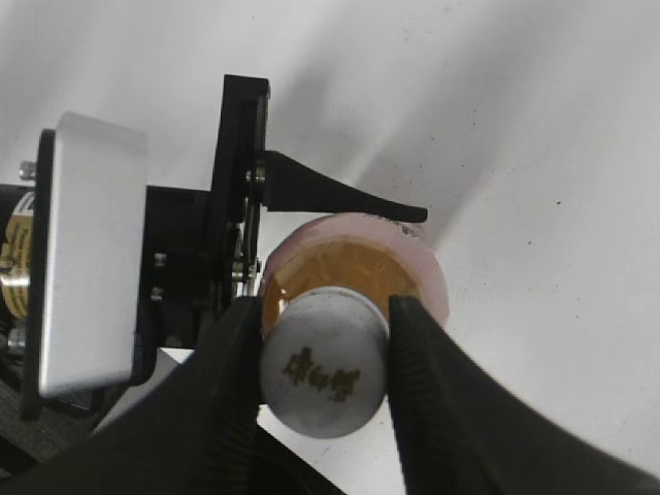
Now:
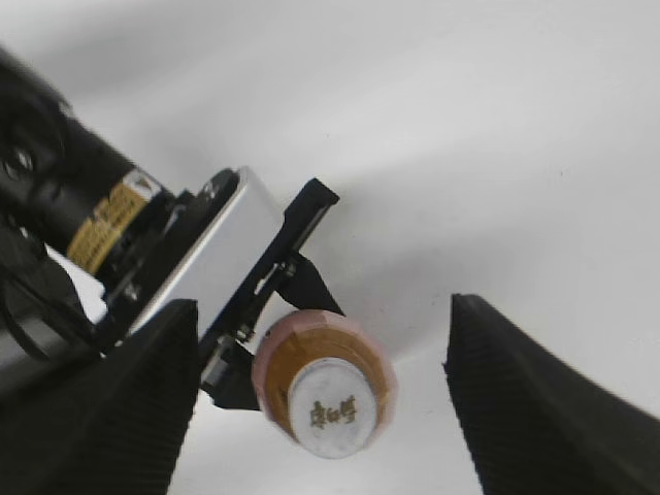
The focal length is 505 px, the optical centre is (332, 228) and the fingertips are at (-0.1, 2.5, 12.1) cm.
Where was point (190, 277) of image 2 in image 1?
[65, 269]
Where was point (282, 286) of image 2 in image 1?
[258, 196]
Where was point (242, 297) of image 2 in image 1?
[217, 242]
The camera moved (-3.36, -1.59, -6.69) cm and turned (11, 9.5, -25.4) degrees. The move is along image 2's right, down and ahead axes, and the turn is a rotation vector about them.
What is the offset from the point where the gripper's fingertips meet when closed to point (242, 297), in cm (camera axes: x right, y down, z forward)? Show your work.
Same point in image 1: (217, 242)
Lens distortion: small
Without the rotation = (217, 242) rotated by (-11, -9.5, 25.4) degrees = (108, 267)
Disparity in x = 108 - 242 = -134 px
Pixels from centre = 108 - 332 = -224 px
Depth = (focal length * move right - pixels from centre * move ahead) / disparity = (505 * (-3.36) - (-224) * (-6.69)) / (-134) = (-1696.8 - 1498.56) / (-134) = -3195.36 / (-134) = 23.8 cm
Right of the camera = (x - centre x) * depth / focal length = (242 - 332) * 23.8 / 505 = -4.2 cm
Down from the camera = (y - centre y) * depth / focal length = (297 - 228) * 23.8 / 505 = 3.3 cm
From the fingertips = (right, down, depth) - fingertips = (-4.2, 3.3, 23.8) - (-0.1, 2.5, 12.1) = (-4.1, 0.8, 11.7) cm
Is that point where the fingertips would close? no
